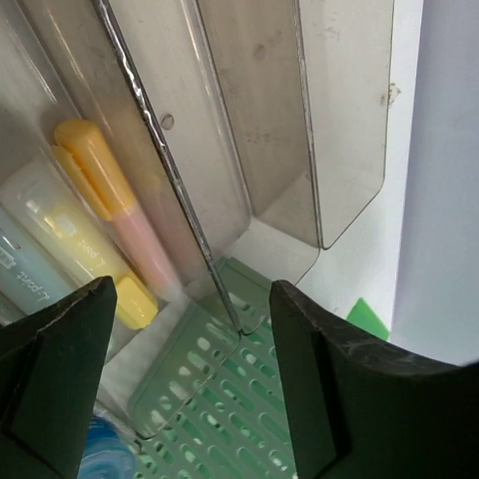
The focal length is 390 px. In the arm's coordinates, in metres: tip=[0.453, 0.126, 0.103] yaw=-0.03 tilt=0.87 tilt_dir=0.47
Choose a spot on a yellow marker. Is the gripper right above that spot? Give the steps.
Yellow marker: at (109, 190)
Where the gripper would land: (97, 232)
Gap right in the picture ≈ 0.004 m
Gap up in the picture ≈ 0.022 m
Picture right, in the arm's axes = (cos(yaw), sin(yaw)) = (cos(-0.03), sin(-0.03)) = (1.000, -0.030)
Picture up, in the arm's axes = (-sin(yaw), cos(yaw)) = (0.030, 1.000)
Move = gap right · picture right + gap up · picture up = 0.004 · (1.000, -0.030) + 0.022 · (0.030, 1.000) = (0.005, 0.022) m
New position = tip + move = (0.453, 0.126) + (0.005, 0.022) = (0.458, 0.148) m
Length of the move = √(0.005² + 0.022²) = 0.023 m
Lined up (within 0.02 m)? 0.023 ≥ 0.02, so no
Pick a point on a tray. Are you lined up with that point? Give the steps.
Tray: at (194, 100)
Where the gripper would land: (97, 232)
Gap right in the picture ≈ 0.071 m
Gap up in the picture ≈ 0.051 m
Picture right, in the arm's axes = (cos(yaw), sin(yaw)) = (cos(-0.03), sin(-0.03)) = (1.000, -0.030)
Picture up, in the arm's axes = (-sin(yaw), cos(yaw)) = (0.030, 1.000)
Move = gap right · picture right + gap up · picture up = 0.071 · (1.000, -0.030) + 0.051 · (0.030, 1.000) = (0.073, 0.049) m
New position = tip + move = (0.453, 0.126) + (0.073, 0.049) = (0.526, 0.175) m
Length of the move = √(0.073² + 0.049²) = 0.088 m
Lined up (within 0.02 m)? 0.088 ≥ 0.02, so no
